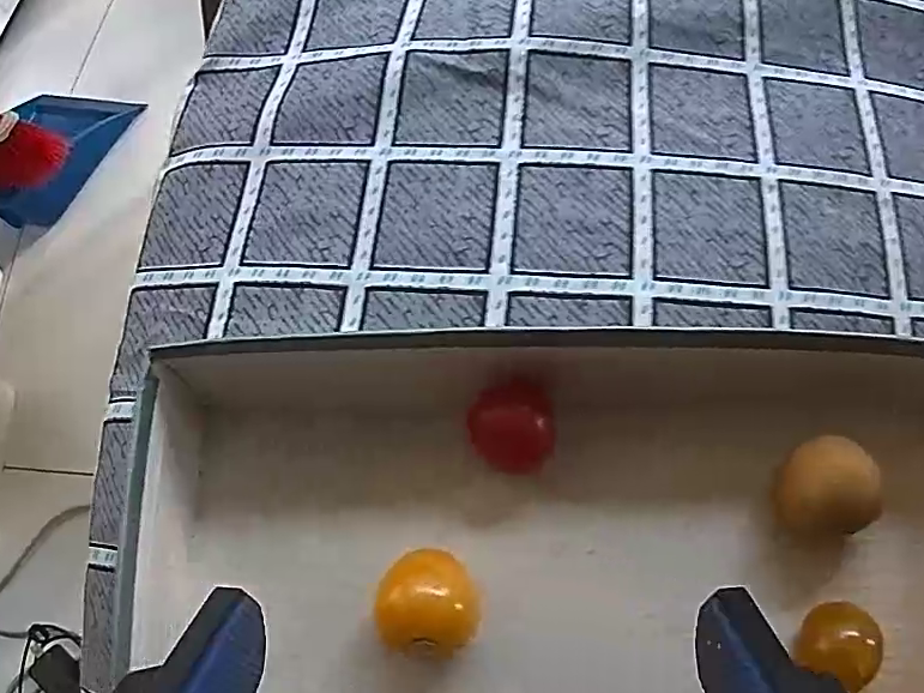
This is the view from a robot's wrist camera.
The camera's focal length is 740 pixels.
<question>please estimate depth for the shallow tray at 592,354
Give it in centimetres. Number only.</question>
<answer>16.4</answer>
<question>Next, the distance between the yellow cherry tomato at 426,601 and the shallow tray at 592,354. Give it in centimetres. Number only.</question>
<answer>6.6</answer>
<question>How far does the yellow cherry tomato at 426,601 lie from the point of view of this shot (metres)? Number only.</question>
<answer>0.155</answer>
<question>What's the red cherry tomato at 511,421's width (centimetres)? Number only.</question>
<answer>2.0</answer>
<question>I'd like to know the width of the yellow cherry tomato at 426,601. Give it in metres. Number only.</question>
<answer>0.023</answer>
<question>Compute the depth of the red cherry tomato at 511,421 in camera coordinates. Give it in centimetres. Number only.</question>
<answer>16.9</answer>
